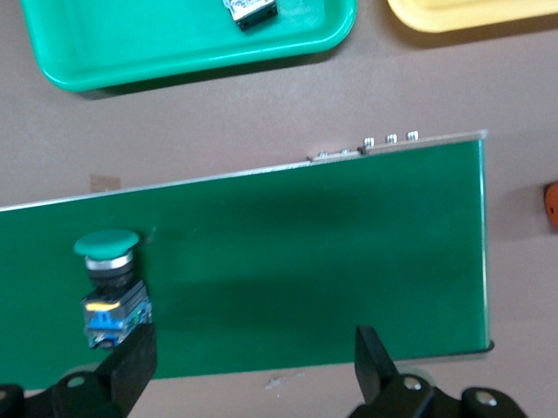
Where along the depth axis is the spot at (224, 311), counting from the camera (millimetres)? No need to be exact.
approx. 249 mm
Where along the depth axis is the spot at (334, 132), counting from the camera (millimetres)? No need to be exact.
approx. 287 mm
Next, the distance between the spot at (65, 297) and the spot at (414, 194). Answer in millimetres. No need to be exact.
approx. 266 mm
